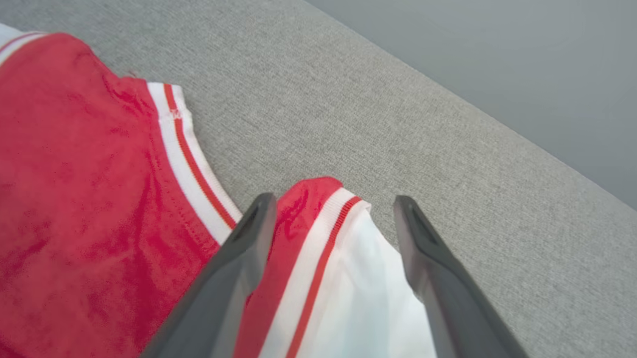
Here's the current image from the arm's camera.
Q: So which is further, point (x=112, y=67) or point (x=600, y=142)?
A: point (x=600, y=142)
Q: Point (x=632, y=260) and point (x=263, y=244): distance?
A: 23.2 cm
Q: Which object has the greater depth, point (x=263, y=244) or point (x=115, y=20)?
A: point (x=115, y=20)
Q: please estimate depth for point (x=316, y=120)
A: 16.9 cm
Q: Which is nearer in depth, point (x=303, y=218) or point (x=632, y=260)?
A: point (x=303, y=218)
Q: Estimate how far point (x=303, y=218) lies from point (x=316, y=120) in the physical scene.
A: 6.3 cm
